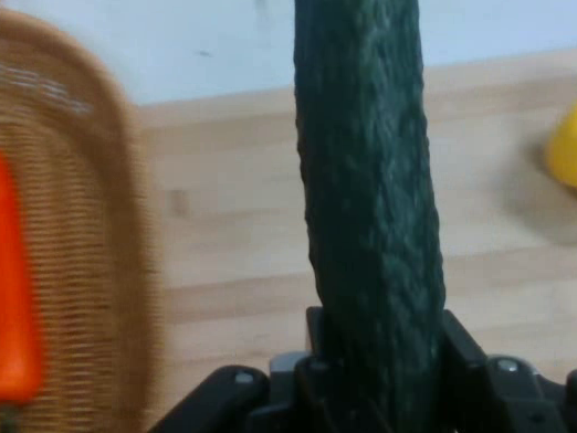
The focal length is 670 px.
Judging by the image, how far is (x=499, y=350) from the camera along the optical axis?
1.362 ft

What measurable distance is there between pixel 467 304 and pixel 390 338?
11.68 inches

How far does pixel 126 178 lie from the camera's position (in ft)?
1.35

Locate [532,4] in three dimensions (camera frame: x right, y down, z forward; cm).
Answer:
(17.2, -15.0, 48.5)

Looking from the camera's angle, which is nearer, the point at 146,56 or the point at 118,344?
the point at 118,344

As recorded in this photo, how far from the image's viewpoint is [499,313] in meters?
0.42

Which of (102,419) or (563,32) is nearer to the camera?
(102,419)

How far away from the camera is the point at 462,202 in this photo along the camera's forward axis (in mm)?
446

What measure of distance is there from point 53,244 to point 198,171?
0.11m

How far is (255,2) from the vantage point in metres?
0.49

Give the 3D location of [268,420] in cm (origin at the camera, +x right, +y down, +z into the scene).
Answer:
(-0.4, 3.9, 12.7)

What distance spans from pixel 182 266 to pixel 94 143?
0.328 feet

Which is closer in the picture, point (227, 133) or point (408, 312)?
point (408, 312)

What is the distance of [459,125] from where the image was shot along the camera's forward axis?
46.4cm

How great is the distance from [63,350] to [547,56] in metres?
0.38

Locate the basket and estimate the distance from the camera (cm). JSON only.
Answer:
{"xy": [84, 235], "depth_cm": 43.3}

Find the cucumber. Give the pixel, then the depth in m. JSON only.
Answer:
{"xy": [365, 181], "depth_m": 0.143}

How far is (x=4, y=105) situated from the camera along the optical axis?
456mm

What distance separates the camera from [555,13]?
48.3cm
